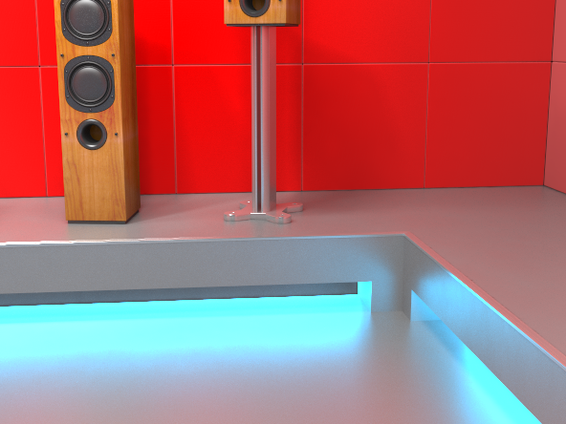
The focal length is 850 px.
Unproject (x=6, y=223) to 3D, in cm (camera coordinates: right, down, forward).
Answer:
(-92, 4, 278)

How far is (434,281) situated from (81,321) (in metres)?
1.07

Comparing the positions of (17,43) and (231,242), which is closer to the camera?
(231,242)

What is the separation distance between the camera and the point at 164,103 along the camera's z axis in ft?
10.7

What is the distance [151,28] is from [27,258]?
1107 millimetres

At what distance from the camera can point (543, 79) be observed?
3425 mm

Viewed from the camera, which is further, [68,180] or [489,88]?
[489,88]

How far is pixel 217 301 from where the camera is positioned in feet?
9.14

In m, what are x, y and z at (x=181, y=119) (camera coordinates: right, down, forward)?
(-0.39, -0.36, 3.27)

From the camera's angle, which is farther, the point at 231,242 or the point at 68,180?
the point at 68,180

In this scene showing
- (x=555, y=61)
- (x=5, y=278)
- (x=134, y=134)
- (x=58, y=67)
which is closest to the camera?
(x=5, y=278)

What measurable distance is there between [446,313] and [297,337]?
0.45 m

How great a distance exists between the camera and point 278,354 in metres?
2.31

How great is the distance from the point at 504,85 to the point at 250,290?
1378 mm

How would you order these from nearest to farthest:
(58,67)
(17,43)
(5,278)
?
(5,278)
(58,67)
(17,43)

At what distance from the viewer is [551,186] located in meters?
3.44

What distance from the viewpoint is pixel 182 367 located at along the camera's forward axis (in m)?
2.22

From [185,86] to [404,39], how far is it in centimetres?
87

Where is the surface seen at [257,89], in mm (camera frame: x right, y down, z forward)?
(-84, -404, 2790)

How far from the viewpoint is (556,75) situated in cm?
337

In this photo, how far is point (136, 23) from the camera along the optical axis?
3176 mm

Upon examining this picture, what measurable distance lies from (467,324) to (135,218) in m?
1.26

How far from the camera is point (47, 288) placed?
2.53 meters
